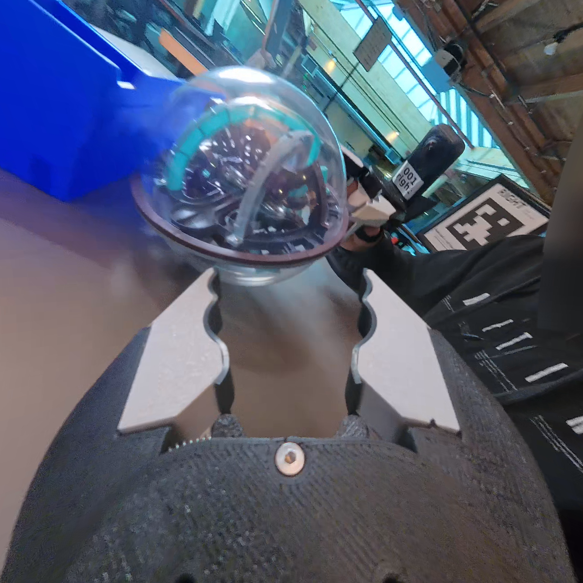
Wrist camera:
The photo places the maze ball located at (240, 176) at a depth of 161 mm.
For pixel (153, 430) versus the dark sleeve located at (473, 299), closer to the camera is pixel (153, 430).
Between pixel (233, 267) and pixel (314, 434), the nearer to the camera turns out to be pixel (233, 267).
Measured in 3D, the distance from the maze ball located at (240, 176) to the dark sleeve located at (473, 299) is 395 mm.
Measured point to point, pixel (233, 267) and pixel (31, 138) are 147 mm apart.
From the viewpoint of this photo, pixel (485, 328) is 336 mm away.
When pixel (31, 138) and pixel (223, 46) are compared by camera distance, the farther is pixel (223, 46).
